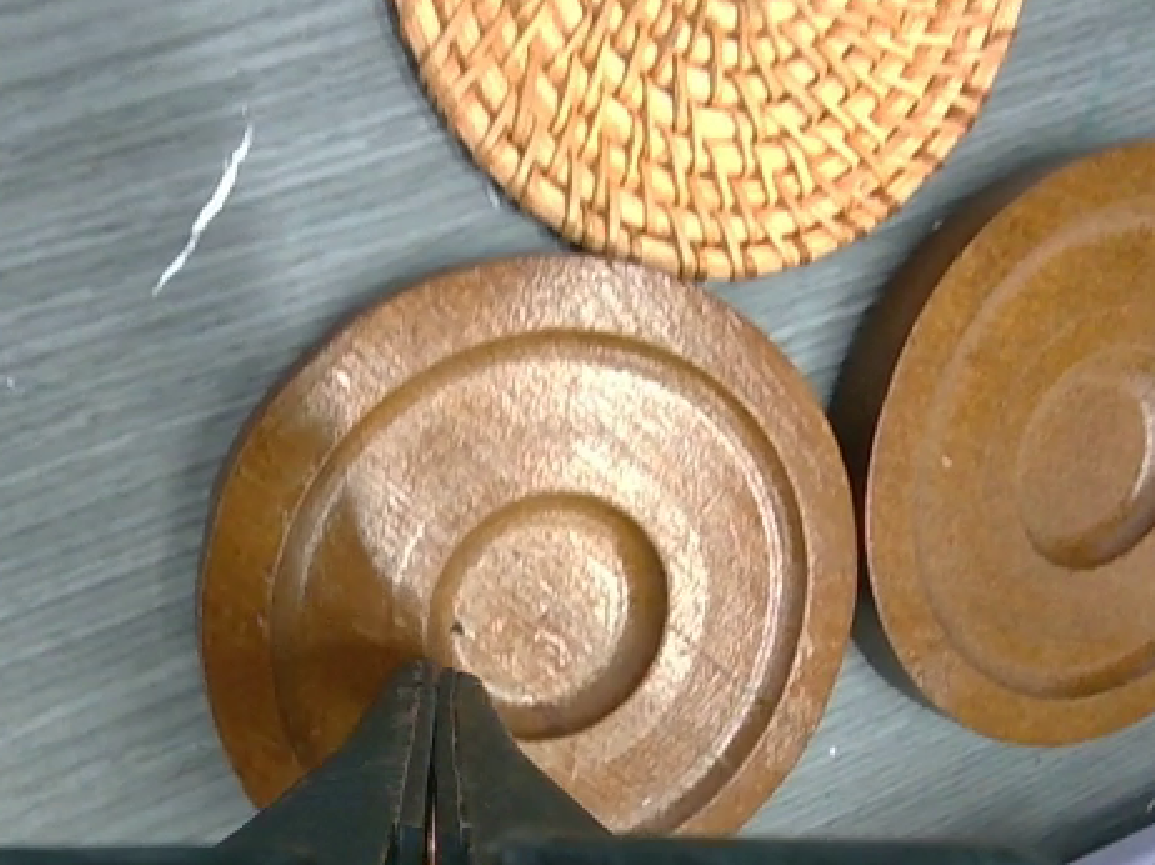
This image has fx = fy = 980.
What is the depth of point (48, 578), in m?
0.141
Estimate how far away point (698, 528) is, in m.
0.157
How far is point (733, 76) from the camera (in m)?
0.145
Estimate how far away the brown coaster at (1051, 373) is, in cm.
17.7
